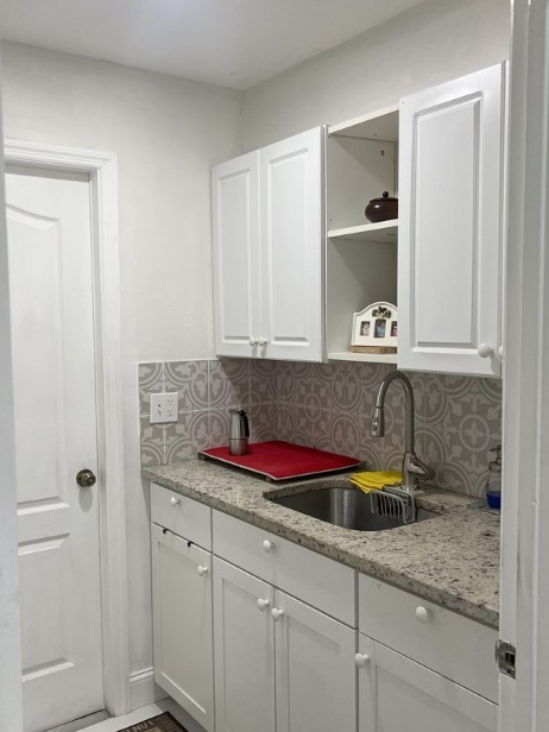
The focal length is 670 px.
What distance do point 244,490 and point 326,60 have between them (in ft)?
5.20

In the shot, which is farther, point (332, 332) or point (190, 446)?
point (190, 446)

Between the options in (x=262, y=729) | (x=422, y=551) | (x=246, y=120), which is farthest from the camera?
(x=246, y=120)

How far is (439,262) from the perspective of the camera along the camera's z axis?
1.78 metres

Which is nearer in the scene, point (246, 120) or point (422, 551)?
point (422, 551)

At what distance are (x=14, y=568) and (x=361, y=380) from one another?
6.58 ft

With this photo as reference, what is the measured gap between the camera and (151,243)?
2.64m

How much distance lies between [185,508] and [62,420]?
0.59m

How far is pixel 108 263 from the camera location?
99.2 inches

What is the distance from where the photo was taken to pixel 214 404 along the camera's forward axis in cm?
282

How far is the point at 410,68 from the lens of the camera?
2.13m

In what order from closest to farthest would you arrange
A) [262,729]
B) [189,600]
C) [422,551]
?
[422,551]
[262,729]
[189,600]

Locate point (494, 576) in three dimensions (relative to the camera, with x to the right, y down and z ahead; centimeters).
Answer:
(48, 46, 146)

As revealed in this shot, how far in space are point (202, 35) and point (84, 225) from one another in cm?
81

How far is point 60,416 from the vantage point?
8.29ft

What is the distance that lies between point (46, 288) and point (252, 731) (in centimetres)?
167

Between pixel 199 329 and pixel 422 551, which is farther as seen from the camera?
pixel 199 329

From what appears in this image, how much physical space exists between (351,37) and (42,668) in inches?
101

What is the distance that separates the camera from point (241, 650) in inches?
84.2

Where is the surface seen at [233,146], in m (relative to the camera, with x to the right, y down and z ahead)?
(-0.18, -0.94, 2.86)

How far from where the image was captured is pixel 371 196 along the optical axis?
228 cm

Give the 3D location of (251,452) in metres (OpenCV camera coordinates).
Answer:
(-0.09, 0.35, 2.72)

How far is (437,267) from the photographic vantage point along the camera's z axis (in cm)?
178
